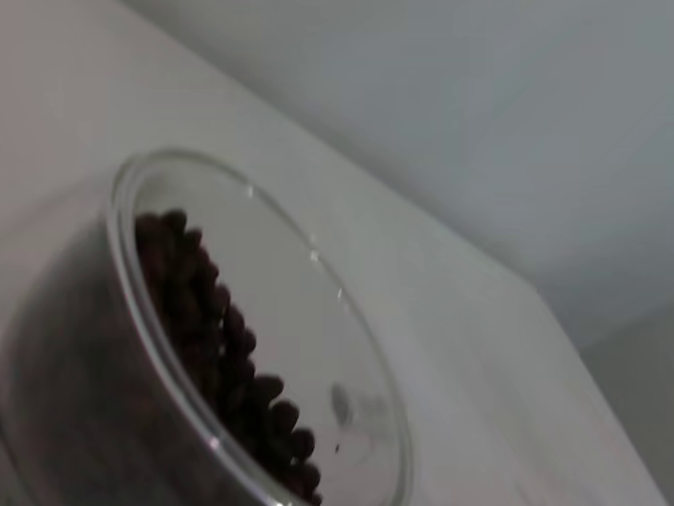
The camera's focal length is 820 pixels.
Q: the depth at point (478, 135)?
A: 64.2 centimeters
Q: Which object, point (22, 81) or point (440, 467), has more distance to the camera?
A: Point (440, 467)
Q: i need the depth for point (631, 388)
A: 108.6 centimeters
